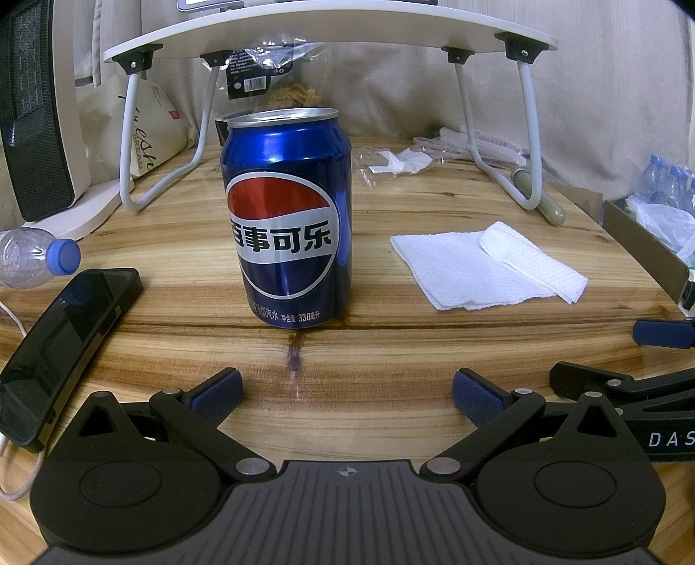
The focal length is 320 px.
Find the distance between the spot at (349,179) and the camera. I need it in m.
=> 0.150 m or so.
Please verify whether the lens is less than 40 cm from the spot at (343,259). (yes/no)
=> yes
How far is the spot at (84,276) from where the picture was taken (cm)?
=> Somewhere near 20.6 cm.
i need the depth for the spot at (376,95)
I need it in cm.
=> Its depth is about 56.8 cm.
